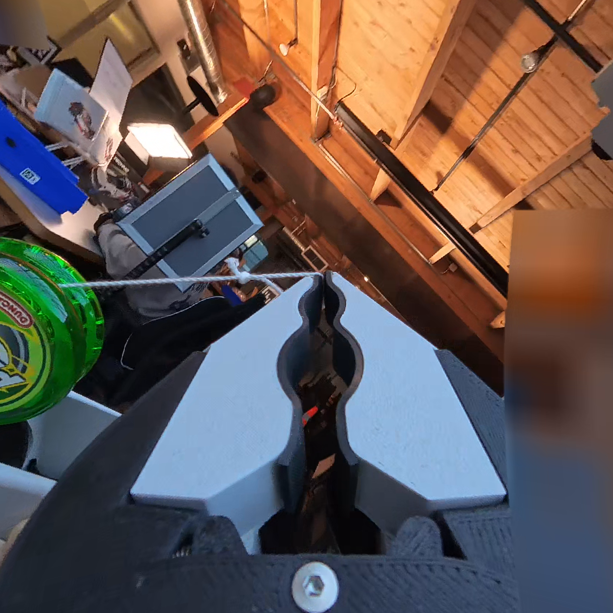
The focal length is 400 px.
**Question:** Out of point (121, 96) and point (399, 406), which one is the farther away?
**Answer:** point (121, 96)

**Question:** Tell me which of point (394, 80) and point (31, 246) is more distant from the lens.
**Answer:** point (394, 80)

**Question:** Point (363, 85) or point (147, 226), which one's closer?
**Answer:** point (147, 226)

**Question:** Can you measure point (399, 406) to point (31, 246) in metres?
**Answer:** 0.12

